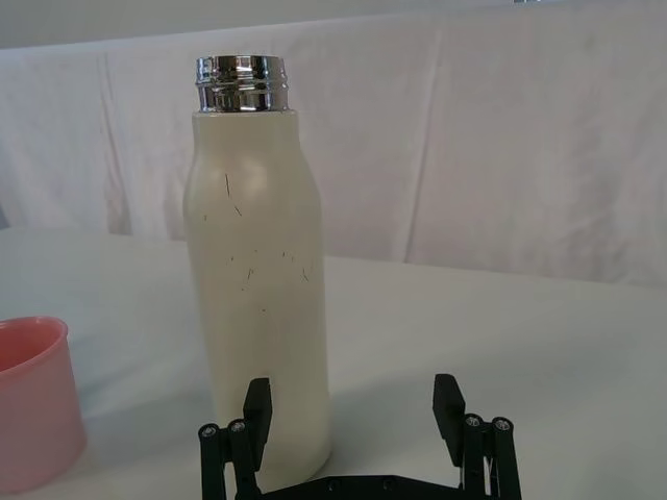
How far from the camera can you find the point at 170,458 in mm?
252

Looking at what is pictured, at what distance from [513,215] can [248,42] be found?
43.4 centimetres

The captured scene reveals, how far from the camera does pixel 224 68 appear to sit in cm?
16.5

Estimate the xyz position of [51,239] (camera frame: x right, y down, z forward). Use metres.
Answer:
(-0.489, -0.030, 0.697)

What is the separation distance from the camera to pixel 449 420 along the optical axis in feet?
0.50

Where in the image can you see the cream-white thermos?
[262, 314]

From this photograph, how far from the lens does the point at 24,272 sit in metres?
0.55

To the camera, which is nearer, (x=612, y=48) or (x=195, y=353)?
(x=195, y=353)

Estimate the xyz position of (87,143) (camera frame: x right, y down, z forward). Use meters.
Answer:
(-0.442, -0.201, 0.720)

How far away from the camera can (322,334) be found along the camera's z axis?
0.702ft

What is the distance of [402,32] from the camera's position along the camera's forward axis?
500 millimetres

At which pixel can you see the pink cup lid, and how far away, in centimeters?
(31, 400), 21.9 centimeters

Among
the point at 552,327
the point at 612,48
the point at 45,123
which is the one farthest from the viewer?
the point at 45,123

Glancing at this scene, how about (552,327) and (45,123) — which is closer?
(552,327)

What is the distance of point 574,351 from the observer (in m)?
0.35

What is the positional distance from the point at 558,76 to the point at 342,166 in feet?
0.92

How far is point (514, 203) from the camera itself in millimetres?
527

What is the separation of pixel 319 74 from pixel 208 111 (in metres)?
0.42

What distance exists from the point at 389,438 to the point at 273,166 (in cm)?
19.0
